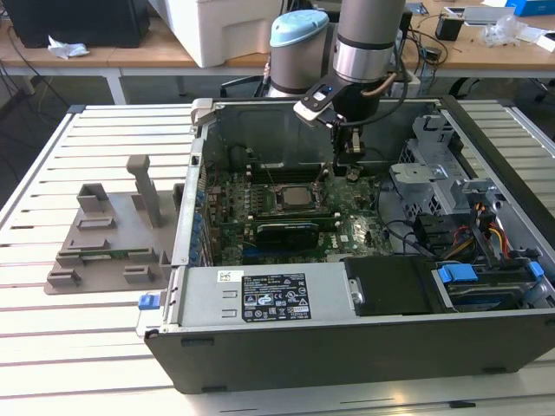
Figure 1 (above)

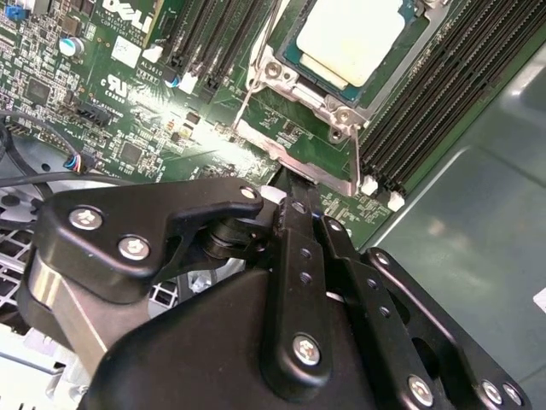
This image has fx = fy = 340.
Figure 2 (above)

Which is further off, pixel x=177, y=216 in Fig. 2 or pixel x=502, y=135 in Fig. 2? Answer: pixel x=502, y=135 in Fig. 2
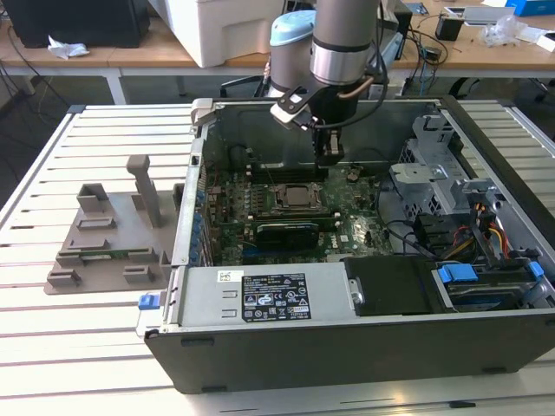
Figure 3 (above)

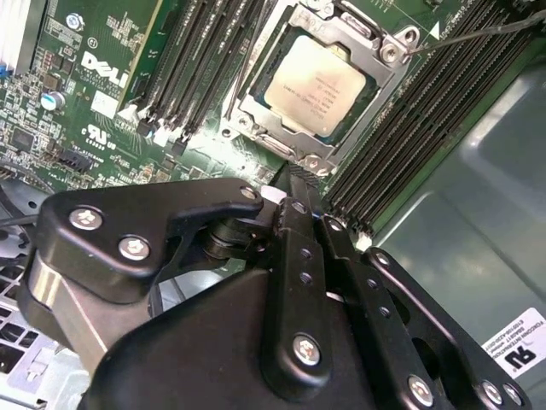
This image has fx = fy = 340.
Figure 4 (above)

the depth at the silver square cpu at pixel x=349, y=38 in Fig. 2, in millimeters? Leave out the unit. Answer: 170
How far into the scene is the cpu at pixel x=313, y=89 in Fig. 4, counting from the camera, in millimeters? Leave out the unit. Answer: 179
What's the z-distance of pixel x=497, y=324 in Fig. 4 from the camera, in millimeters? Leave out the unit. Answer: 131
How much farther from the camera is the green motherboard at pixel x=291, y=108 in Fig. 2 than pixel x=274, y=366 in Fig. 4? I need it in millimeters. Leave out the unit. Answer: 133
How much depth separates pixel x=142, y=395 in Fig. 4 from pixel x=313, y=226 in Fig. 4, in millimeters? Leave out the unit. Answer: 85
